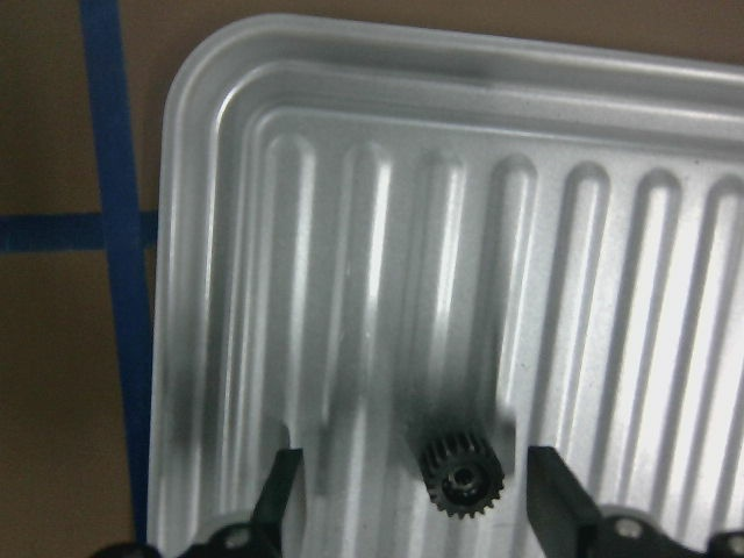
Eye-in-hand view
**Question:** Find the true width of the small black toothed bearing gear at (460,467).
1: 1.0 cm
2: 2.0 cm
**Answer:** 2: 2.0 cm

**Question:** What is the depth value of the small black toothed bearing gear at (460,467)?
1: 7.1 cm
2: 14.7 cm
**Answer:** 2: 14.7 cm

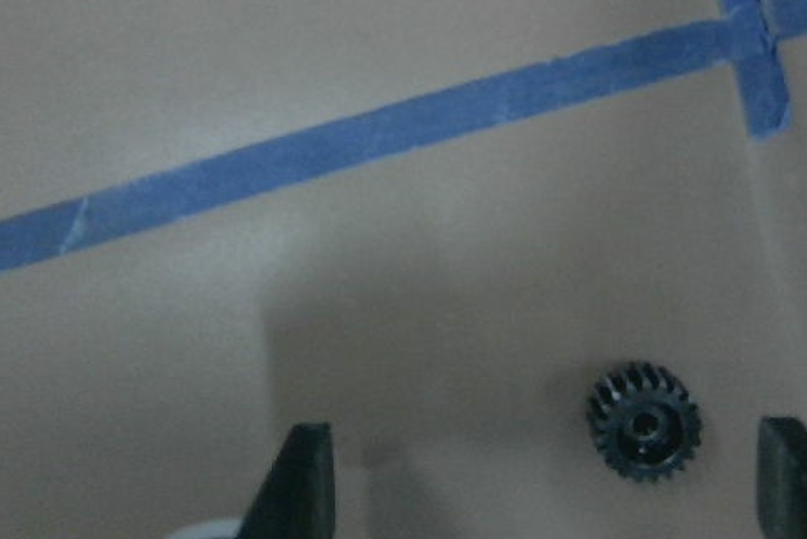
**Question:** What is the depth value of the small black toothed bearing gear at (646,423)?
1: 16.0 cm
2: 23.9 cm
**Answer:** 1: 16.0 cm

